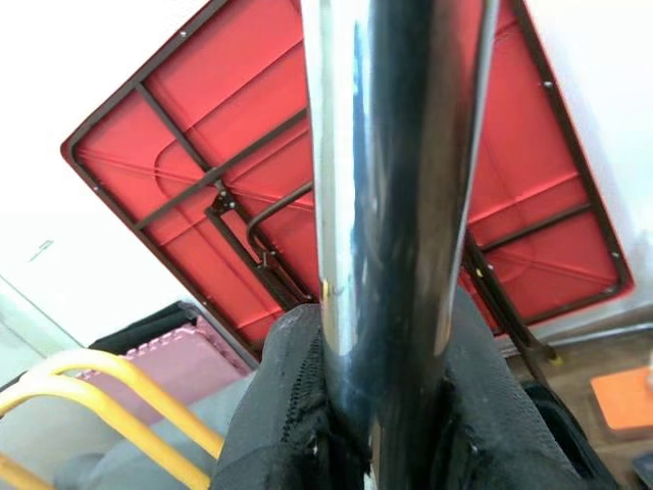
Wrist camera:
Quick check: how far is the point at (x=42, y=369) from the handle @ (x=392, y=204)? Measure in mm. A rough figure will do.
1025 mm.
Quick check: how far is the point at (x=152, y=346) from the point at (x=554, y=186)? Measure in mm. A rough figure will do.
1075 mm.
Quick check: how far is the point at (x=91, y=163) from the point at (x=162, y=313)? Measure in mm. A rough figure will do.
465 mm.
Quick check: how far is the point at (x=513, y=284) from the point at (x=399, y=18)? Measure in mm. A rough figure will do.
917 mm.
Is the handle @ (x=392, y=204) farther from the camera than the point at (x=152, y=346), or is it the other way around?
The point at (x=152, y=346).
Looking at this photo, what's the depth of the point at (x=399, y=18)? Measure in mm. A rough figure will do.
50 mm.
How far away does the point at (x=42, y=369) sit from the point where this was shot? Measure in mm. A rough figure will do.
850 mm.
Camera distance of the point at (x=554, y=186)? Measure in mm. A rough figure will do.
763 mm.
